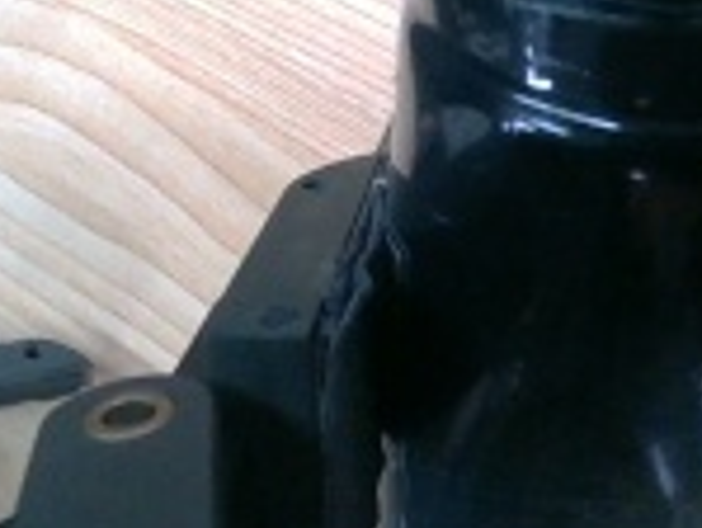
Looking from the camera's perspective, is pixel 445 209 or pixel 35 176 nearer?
pixel 445 209

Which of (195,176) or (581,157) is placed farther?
(195,176)

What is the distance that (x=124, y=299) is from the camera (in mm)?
250

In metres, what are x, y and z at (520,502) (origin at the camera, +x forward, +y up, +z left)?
(0.080, -0.018, -0.013)

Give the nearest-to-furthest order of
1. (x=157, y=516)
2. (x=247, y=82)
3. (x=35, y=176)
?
(x=157, y=516) < (x=247, y=82) < (x=35, y=176)

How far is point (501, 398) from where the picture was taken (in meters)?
0.08

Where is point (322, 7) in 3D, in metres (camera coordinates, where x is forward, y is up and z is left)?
(0.219, 0.055, 0.006)

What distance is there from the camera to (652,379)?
0.239 feet

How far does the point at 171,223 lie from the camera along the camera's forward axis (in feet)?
0.79

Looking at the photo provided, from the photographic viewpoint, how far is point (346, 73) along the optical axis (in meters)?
0.22

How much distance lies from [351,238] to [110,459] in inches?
1.10

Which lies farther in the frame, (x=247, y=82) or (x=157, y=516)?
(x=247, y=82)

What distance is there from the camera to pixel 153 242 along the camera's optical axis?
9.66 inches

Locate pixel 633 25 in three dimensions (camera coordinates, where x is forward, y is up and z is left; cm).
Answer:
(6.2, 1.5, -1.8)

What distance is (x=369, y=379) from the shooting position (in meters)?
0.09

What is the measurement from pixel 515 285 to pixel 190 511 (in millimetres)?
27

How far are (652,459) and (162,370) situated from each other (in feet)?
0.60

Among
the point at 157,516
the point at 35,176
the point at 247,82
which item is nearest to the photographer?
the point at 157,516

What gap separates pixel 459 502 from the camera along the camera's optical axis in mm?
83

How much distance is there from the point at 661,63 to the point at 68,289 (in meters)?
0.22

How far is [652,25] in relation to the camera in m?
0.06

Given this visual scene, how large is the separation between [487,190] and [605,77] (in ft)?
0.04
